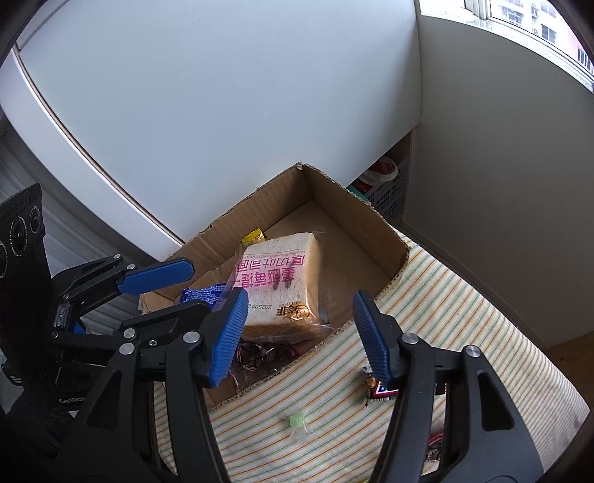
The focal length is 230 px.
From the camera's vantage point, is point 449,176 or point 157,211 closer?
point 157,211

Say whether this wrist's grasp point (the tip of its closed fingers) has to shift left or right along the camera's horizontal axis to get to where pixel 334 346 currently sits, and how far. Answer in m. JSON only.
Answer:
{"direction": "right", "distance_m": 0.034}

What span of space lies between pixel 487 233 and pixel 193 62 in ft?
2.64

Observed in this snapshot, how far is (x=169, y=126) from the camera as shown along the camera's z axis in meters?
0.19

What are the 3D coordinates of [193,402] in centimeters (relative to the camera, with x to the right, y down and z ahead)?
(-2.9, 4.6, 4.5)

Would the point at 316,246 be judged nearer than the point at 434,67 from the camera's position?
Yes

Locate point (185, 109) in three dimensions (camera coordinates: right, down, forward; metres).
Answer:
(-0.117, -0.132, 0.192)

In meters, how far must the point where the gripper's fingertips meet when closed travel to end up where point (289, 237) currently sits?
0.11

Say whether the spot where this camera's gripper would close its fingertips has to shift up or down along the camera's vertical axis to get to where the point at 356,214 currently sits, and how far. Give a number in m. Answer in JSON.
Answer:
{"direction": "up", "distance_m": 0.057}

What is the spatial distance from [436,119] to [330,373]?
1.975 ft

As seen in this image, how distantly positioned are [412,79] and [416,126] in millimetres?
170

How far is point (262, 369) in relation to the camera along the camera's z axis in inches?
7.02

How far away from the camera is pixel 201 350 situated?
7.1cm

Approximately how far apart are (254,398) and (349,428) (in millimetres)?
99

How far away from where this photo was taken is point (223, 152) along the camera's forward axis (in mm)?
255

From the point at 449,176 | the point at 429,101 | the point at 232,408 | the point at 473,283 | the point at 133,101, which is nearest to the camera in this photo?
the point at 133,101

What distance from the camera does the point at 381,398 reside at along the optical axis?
147 millimetres

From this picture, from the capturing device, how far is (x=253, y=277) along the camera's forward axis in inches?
7.48

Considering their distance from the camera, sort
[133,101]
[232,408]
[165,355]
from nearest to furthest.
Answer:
[165,355], [133,101], [232,408]

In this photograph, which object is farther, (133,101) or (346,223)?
(346,223)

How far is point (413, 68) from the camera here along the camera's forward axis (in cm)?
36.3

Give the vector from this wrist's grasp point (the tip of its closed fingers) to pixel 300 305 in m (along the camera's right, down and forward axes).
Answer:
(0.001, 0.014, 0.028)

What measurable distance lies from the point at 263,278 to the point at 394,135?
469 mm

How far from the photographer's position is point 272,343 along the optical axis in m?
0.19

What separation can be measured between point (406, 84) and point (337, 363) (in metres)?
0.54

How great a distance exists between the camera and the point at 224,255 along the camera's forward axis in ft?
0.91

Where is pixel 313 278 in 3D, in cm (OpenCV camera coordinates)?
(1.4, 3.7, 19.2)
